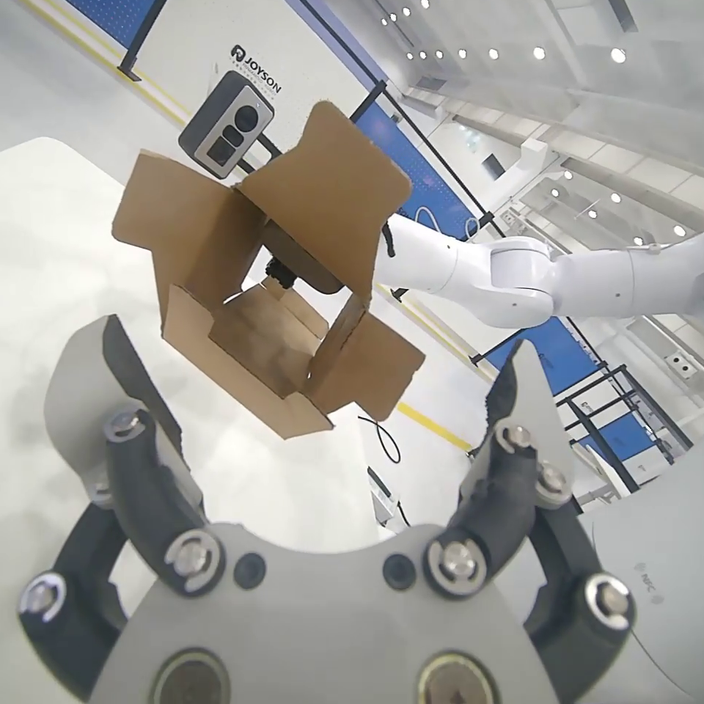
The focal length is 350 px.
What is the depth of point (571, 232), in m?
5.26
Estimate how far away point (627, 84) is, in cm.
384.7
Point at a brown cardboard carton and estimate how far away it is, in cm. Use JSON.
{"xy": [318, 206], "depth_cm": 12.1}
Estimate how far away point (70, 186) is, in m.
0.43
